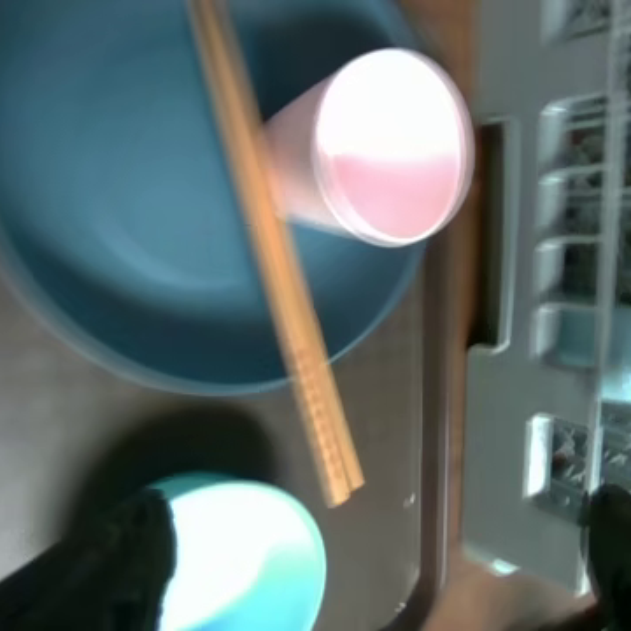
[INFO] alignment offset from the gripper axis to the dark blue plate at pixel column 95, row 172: Left by 0.119 m, then up by 0.021 m.
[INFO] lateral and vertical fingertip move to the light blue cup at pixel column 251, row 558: Left by 0.066 m, then down by 0.180 m.
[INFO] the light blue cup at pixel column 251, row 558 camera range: 0.307 m.
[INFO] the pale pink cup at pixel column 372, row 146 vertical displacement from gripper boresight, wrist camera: Up by 0.031 m.
